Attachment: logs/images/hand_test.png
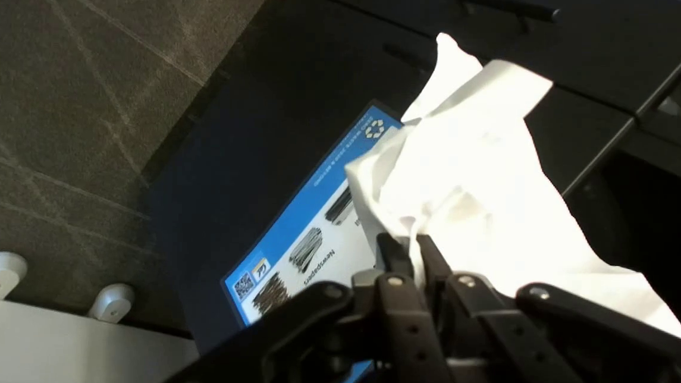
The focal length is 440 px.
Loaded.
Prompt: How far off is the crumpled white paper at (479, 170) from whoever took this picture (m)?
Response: 0.167 metres.

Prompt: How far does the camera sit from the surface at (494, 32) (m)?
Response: 0.444 metres.

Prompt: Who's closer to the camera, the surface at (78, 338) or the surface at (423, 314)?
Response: The surface at (423, 314).

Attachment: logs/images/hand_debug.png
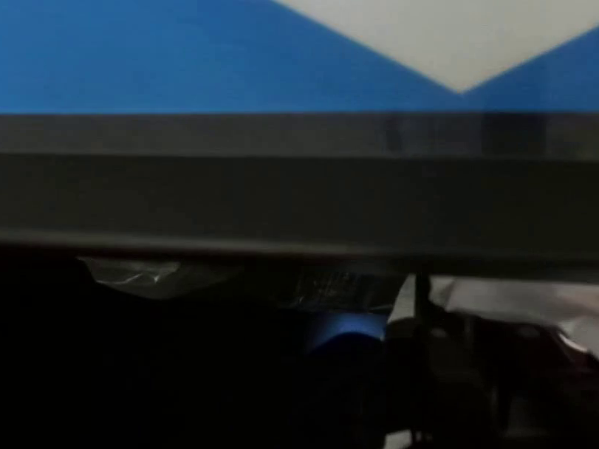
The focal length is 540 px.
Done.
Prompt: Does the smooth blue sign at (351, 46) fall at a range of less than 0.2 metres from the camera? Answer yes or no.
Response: Yes.

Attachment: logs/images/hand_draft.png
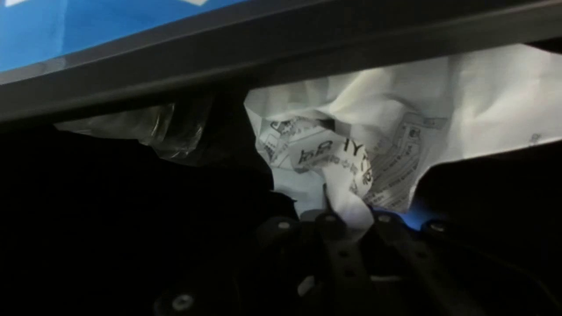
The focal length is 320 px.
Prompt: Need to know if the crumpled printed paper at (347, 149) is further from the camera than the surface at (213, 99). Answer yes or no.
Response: No.

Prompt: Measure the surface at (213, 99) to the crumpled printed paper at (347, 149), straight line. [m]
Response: 0.223 metres.

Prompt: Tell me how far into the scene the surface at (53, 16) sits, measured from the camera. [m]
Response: 0.155 metres.

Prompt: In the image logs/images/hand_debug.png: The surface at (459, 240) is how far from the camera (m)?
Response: 0.081 metres.

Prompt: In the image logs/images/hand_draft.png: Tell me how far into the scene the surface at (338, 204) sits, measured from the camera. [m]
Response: 0.136 metres.

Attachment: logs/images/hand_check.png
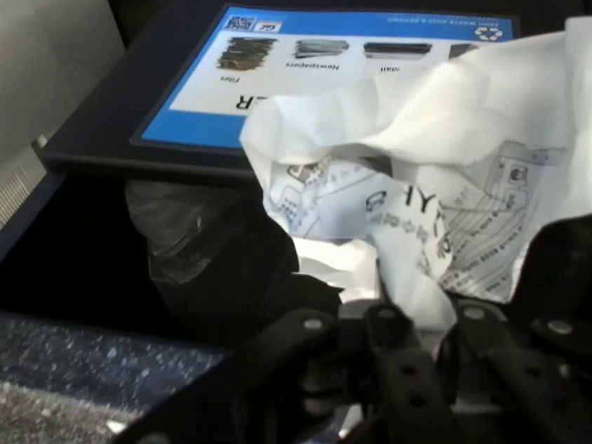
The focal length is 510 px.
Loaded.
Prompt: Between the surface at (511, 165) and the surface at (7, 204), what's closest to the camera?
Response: The surface at (511, 165).

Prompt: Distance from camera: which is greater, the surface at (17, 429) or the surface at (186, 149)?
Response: The surface at (186, 149).

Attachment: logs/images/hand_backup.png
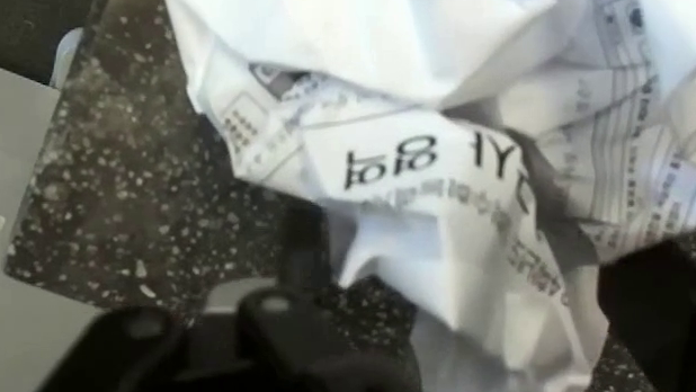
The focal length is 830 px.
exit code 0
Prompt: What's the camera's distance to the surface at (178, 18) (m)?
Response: 0.157 metres.

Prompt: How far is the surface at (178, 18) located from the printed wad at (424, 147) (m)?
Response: 0.057 metres.

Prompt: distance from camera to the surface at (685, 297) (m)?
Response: 0.135 metres.

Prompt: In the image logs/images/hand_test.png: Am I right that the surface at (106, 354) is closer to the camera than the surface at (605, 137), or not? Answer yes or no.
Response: No.

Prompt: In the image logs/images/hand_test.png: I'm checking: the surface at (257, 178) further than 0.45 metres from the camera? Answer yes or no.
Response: Yes.

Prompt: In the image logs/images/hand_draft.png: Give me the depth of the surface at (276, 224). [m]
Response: 0.120 metres.

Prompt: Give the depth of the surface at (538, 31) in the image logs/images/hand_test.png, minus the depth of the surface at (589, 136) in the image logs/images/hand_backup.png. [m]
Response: 0.269 metres.

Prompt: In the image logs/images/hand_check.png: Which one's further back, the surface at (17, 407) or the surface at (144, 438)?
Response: The surface at (17, 407).

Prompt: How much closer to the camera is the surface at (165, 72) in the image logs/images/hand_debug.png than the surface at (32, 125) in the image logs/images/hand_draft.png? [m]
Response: 0.069 metres.

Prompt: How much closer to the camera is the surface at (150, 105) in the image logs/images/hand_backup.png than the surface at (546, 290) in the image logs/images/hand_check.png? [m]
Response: 0.232 metres.

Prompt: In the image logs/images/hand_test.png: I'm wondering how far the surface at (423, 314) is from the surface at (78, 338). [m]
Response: 0.988 metres.

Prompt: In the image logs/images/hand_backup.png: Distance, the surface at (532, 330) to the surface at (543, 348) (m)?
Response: 0.004 metres.

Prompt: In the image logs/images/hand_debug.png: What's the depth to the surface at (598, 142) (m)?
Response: 0.078 metres.

